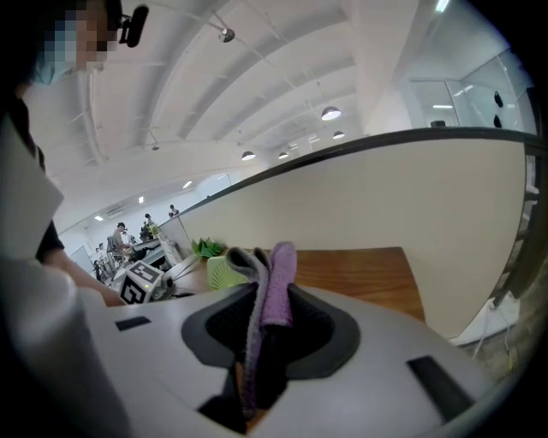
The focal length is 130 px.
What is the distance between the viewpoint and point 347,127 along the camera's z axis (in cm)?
427.7

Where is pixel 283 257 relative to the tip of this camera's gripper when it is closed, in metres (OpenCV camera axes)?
(0.015, -0.017, 0.014)

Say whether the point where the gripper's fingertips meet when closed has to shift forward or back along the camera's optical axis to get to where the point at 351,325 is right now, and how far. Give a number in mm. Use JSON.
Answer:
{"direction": "back", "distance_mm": 62}

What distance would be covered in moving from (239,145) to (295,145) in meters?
2.635

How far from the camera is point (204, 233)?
2.463ft

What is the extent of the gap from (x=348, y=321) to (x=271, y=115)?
211.02 inches

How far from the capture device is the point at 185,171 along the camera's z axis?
3716mm

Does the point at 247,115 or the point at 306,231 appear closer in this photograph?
the point at 306,231

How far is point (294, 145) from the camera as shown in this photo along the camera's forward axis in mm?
5641

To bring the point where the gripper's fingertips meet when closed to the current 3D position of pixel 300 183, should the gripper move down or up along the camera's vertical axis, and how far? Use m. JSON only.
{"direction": "up", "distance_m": 0.150}

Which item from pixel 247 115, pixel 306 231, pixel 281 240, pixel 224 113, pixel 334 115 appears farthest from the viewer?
pixel 247 115

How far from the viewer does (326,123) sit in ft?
15.008

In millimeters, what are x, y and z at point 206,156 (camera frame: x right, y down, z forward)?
(-2563, -2333, 4179)

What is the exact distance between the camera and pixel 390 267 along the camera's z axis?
0.715 ft

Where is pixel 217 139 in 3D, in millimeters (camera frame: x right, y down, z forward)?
(-2252, -3144, 4291)

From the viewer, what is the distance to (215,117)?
319.8 cm

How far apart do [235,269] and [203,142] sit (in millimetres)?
5522

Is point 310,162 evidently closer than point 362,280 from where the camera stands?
No

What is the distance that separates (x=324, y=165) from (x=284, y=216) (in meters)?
0.189

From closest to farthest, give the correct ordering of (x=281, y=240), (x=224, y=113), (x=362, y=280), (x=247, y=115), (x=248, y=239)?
(x=362, y=280)
(x=281, y=240)
(x=248, y=239)
(x=224, y=113)
(x=247, y=115)

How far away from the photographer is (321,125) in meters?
4.738

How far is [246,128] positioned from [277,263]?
18.191ft

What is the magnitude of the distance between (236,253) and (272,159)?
691.3 centimetres

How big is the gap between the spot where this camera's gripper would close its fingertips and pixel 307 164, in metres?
0.293

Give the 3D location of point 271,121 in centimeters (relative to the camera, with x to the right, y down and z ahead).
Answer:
(-18.4, -373.0, 422.0)

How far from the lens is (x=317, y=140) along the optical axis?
5.121 meters
